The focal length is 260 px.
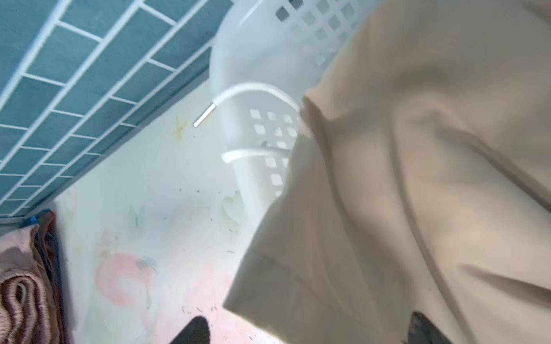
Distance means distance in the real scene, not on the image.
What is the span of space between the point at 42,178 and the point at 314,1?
63.1 centimetres

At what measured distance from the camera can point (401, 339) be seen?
0.373 feet

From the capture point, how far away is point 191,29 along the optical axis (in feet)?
0.97

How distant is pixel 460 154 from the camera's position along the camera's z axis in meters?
0.13

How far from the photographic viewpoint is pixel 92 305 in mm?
481

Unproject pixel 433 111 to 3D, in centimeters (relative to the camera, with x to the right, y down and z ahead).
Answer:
(8.8, -3.1, 13.7)

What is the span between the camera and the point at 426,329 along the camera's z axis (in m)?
0.08

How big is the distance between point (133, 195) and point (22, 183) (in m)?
0.31

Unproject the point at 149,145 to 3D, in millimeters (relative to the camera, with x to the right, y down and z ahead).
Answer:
(-179, -35, 405)

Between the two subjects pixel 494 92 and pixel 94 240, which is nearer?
pixel 494 92

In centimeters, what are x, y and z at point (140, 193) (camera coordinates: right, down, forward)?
(-19.5, 3.1, 41.2)

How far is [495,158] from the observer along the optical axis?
125 millimetres

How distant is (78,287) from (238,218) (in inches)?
15.89

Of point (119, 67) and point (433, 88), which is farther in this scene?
point (119, 67)

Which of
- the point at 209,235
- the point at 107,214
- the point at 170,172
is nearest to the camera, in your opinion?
the point at 209,235

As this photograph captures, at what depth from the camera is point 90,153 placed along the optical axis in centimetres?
51.0

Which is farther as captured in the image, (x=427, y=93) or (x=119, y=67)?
(x=119, y=67)

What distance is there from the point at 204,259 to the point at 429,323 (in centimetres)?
28.3

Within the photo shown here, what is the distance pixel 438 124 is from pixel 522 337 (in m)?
0.12

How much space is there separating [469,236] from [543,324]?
2.18 inches

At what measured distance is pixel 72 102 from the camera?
0.37 m

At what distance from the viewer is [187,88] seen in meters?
0.36

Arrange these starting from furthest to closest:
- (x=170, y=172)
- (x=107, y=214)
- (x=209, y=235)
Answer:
(x=107, y=214), (x=170, y=172), (x=209, y=235)
